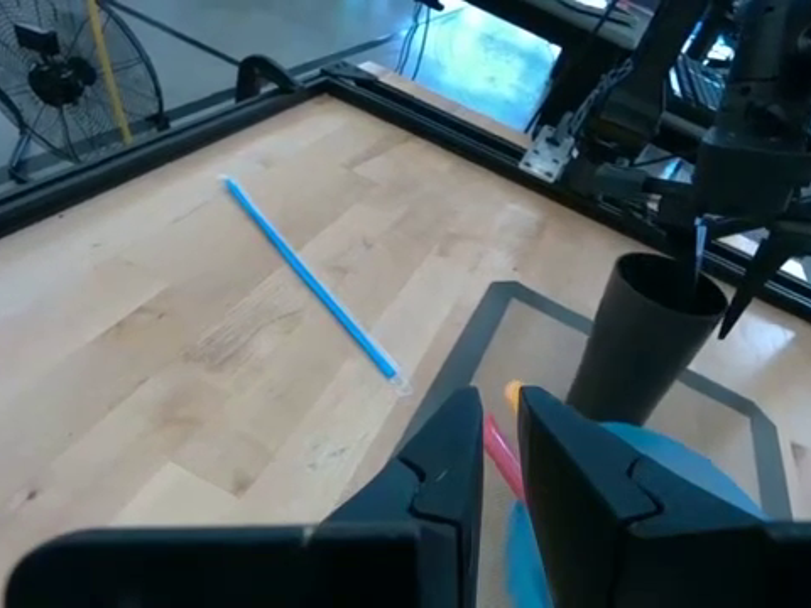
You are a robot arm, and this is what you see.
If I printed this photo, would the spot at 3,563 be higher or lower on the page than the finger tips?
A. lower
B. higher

A

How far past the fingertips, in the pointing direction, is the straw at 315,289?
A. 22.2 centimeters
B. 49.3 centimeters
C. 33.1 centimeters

C

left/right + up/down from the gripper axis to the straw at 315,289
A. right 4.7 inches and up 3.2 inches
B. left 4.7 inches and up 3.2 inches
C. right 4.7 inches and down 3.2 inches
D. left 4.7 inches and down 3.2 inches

D

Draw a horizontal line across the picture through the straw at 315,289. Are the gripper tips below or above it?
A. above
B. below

B

